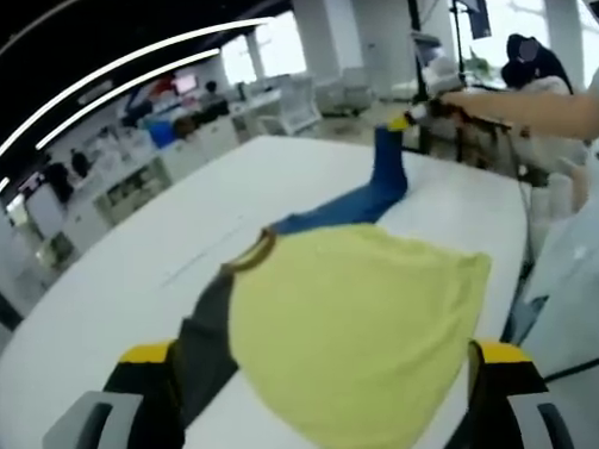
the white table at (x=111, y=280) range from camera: 57.0cm
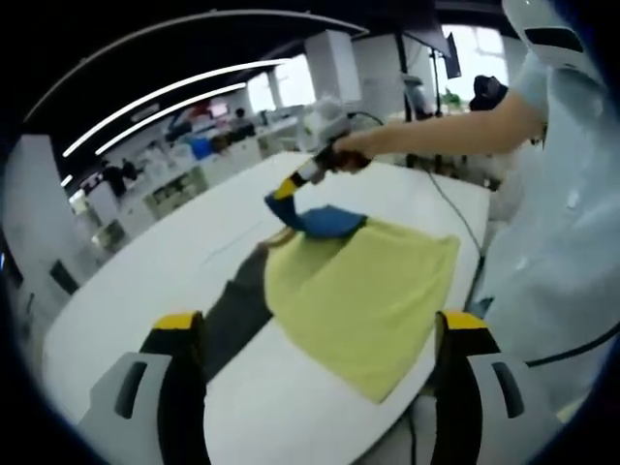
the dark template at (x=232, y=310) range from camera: 36.7cm
